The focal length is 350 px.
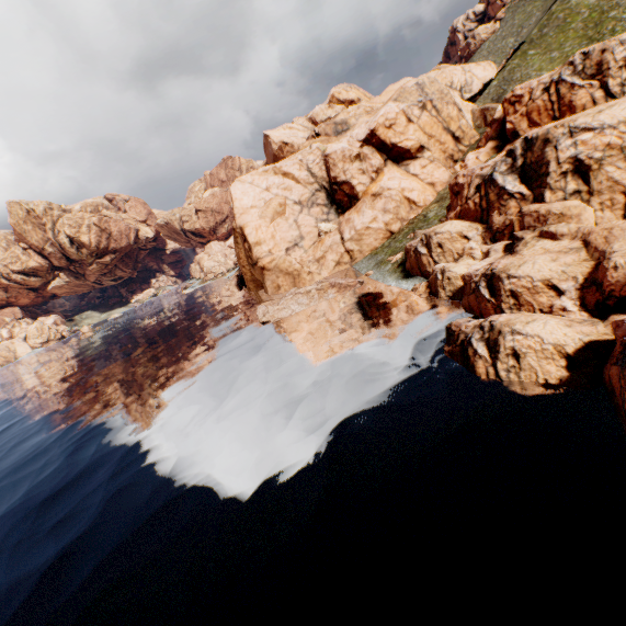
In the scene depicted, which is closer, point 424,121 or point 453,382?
point 453,382

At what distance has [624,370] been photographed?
11.6m

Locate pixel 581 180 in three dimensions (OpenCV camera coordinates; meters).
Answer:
(17.45, -8.66, 22.99)

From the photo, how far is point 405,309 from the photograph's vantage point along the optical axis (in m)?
29.2

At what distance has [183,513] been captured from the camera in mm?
16354

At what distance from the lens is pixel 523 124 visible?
4687 centimetres

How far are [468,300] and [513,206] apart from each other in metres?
8.58

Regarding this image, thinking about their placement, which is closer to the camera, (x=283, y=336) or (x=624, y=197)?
(x=624, y=197)

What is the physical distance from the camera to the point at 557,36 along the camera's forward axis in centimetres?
6445

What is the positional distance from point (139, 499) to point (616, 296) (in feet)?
83.2

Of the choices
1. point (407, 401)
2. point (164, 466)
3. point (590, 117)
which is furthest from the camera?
point (590, 117)

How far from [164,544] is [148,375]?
27.3m

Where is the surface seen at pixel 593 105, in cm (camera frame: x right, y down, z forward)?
(3207, -2375, 4016)

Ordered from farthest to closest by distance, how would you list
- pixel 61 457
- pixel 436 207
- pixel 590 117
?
pixel 436 207
pixel 61 457
pixel 590 117

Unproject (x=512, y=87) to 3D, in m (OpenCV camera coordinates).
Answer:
(36.29, -41.20, 63.40)

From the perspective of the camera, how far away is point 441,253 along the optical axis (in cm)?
3116

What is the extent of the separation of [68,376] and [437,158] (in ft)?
229

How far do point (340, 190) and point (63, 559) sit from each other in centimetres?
5675

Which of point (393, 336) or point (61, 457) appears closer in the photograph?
point (393, 336)

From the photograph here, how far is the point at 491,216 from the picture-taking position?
27863 mm

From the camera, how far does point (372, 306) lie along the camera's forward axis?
32973 mm

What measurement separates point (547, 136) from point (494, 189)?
4.54 meters

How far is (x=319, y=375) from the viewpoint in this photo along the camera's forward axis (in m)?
24.0
